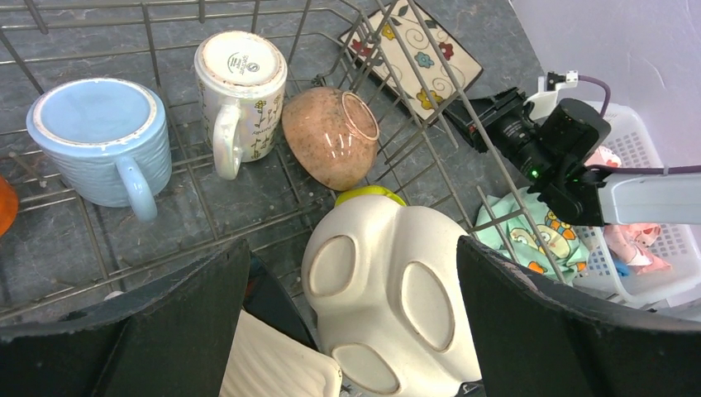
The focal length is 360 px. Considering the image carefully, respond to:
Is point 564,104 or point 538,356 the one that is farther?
point 564,104

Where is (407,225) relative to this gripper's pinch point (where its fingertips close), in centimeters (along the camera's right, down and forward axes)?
(4.7, 0.4, 16.4)

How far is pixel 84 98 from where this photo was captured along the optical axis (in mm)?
313

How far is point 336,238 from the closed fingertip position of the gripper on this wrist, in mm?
187

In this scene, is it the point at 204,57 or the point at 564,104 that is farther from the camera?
the point at 564,104

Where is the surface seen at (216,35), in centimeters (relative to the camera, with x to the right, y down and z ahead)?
(-13.4, -15.8, 34.1)

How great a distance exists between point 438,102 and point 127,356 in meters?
0.623

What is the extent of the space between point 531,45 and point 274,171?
29.13 inches

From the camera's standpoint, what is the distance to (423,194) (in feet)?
1.871

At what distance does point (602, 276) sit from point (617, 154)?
12.56 inches

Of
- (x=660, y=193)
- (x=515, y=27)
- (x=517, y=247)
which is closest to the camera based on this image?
(x=660, y=193)

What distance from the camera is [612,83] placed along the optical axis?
28.81 inches

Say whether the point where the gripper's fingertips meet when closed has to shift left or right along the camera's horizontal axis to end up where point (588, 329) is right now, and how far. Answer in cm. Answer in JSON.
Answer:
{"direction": "right", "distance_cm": 4.4}

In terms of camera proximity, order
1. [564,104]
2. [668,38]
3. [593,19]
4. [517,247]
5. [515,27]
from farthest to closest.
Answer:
[515,27] > [593,19] > [668,38] > [517,247] > [564,104]

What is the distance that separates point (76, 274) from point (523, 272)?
0.430 m

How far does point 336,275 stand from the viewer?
1.123 feet

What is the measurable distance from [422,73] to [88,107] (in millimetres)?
501

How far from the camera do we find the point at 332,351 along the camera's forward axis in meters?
0.357

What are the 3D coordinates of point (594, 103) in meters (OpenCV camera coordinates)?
(0.442, -0.178, 0.655)

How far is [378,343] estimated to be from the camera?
330 millimetres

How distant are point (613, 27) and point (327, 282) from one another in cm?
78.4

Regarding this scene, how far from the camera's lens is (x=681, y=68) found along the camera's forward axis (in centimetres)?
63.6

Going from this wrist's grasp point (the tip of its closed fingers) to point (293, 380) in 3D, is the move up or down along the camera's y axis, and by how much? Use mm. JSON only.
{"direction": "down", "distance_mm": 86}

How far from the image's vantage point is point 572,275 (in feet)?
1.846

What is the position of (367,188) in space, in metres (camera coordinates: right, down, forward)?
(0.013, -0.013, 0.414)

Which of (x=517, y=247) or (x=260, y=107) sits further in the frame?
(x=517, y=247)

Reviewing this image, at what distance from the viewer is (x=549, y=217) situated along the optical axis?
1.924 ft
